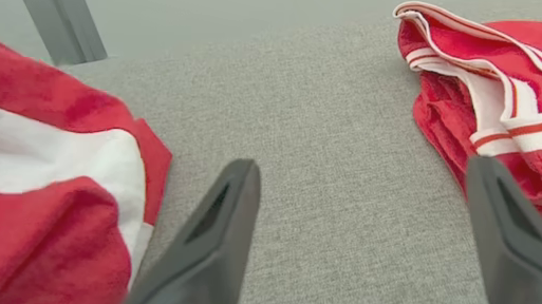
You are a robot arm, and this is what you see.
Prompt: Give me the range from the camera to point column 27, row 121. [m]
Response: 0.242 m

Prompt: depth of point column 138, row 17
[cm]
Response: 76.9 cm

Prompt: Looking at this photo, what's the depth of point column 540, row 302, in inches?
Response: 2.9 in

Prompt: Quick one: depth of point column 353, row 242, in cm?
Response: 24.2 cm

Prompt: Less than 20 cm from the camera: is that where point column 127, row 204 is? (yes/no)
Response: no

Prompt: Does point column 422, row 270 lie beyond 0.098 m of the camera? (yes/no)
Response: yes

